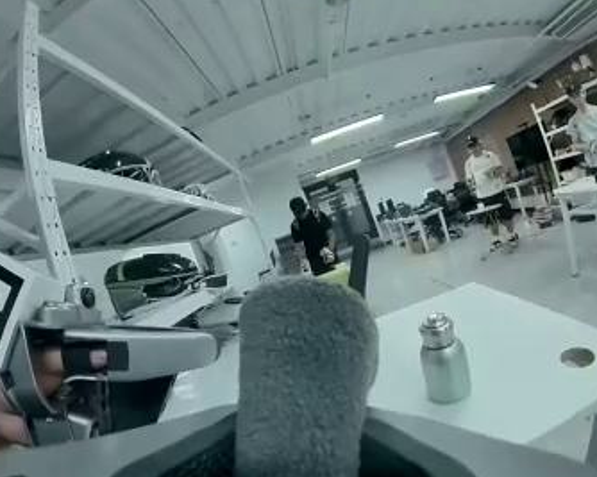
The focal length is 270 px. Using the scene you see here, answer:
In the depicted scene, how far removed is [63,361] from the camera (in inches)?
5.01

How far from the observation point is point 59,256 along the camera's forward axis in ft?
1.405

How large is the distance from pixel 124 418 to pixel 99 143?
136.8cm

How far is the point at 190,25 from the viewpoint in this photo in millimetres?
1725

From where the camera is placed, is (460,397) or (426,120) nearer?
(460,397)

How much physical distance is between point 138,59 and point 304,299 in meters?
2.613

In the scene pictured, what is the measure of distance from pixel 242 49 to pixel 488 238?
179.70 inches

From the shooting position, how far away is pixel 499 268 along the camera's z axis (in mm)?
2731

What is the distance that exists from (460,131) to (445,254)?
9.144ft

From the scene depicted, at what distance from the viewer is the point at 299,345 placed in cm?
7.1

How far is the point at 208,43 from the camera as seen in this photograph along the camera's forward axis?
1996 mm

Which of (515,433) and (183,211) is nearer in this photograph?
(515,433)

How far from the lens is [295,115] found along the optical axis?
3.972 m

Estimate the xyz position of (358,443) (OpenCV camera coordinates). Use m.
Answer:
(0.017, 0.057, 0.062)

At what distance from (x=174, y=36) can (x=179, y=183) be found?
1175mm

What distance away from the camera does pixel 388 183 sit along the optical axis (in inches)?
216.38

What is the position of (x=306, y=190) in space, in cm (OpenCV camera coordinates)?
(16.9, -101.5, 564.2)

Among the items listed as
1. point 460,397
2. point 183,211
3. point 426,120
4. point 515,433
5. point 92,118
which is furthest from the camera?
point 426,120

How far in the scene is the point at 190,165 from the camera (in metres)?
1.819

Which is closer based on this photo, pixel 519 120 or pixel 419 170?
pixel 519 120

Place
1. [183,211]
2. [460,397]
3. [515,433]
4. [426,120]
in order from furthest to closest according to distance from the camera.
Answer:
[426,120] > [183,211] > [460,397] > [515,433]

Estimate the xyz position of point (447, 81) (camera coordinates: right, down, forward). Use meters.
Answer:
(2.602, -2.818, 4.128)

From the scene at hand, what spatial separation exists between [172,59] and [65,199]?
202.4 cm
